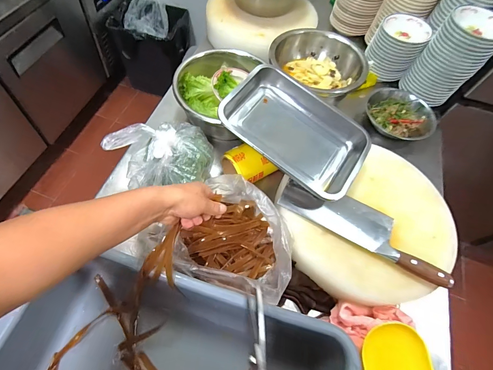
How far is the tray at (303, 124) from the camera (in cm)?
63.0
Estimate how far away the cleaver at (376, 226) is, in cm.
58.4
